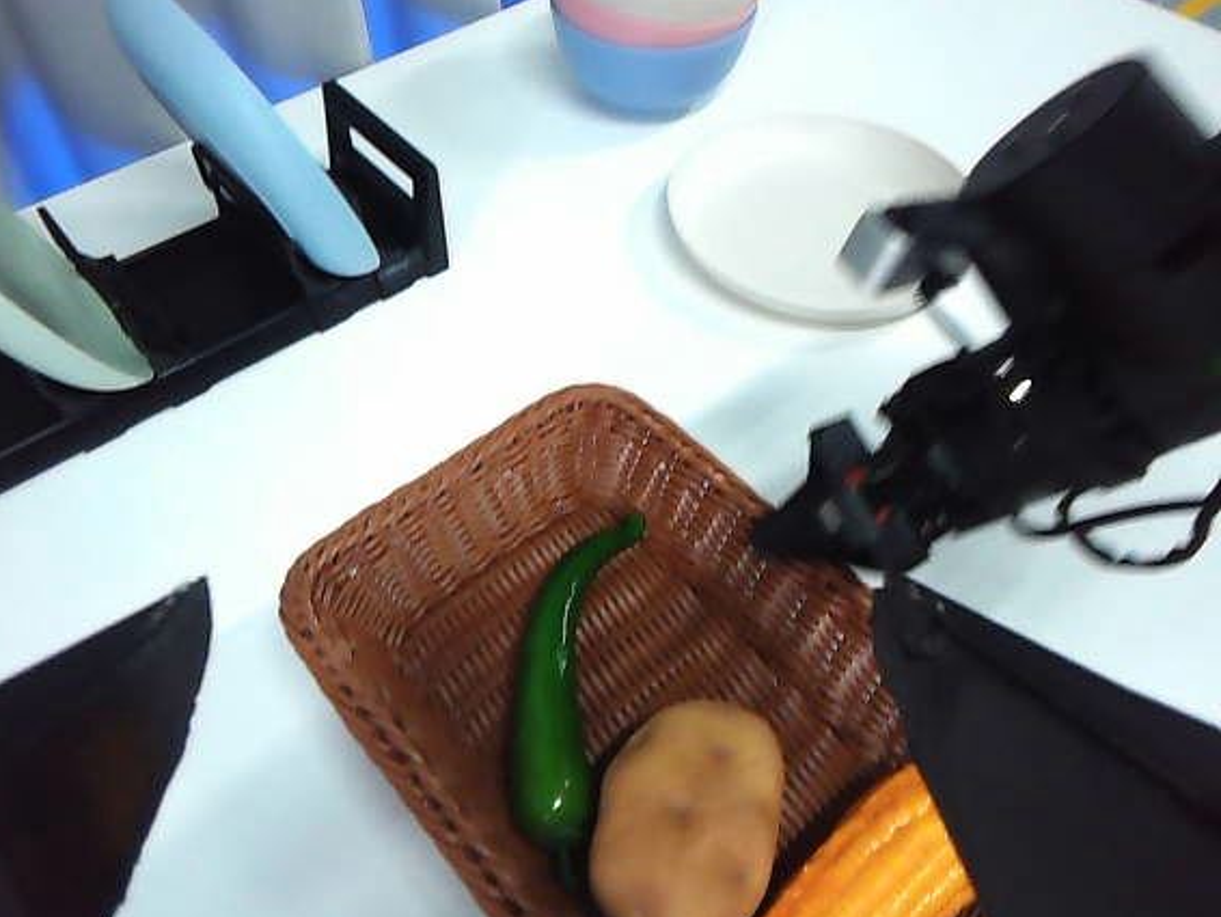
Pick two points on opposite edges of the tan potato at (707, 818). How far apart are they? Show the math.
True span ≈ 6.4 cm
Opposite edges: (600, 806), (778, 826)
Span in pixels = √((778 − 600)² + (826 − 806)²) = 179 px
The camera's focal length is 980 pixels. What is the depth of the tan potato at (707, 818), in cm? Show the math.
Distance from the camera = focal length × true span ÷ span in pixels = 980 × 6.4 ÷ 179 = 35.0 cm
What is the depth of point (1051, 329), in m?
0.321
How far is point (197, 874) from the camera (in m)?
0.405
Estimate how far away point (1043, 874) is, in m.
0.097
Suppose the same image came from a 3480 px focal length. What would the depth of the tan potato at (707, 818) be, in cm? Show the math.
Distance from the camera = focal length × true span ÷ span in pixels = 3480 × 6.4 ÷ 179 = 124.4 cm
